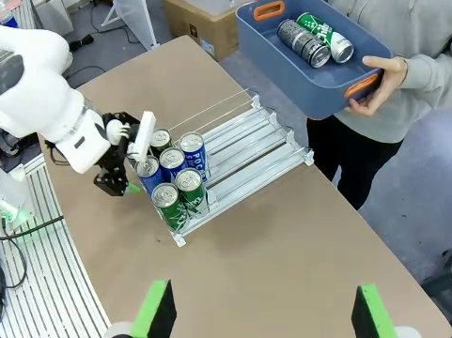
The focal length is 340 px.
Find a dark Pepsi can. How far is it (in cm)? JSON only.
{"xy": [190, 143], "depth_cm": 68.0}
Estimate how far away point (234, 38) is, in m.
2.174
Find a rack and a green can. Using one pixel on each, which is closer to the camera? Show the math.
Rack: at (253, 150), depth ≈ 83.1 cm
Green can: at (165, 194), depth ≈ 62.4 cm
Depths: 62.4 < 83.1
Closer to the camera: green can
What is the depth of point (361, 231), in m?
0.740
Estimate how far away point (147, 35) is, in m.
2.075
